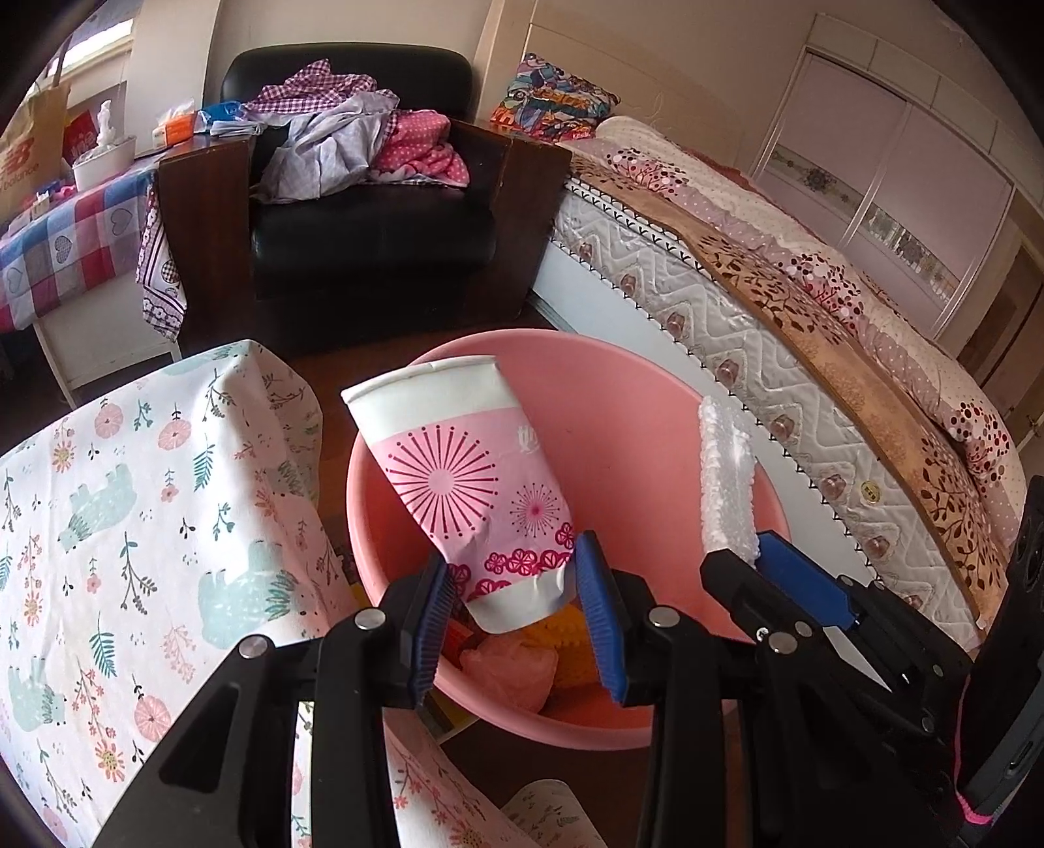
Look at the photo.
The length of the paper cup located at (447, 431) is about 85 mm.
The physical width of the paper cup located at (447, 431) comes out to 43 mm.
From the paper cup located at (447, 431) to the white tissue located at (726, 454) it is 133 mm.
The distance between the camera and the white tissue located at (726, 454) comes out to 173 mm.
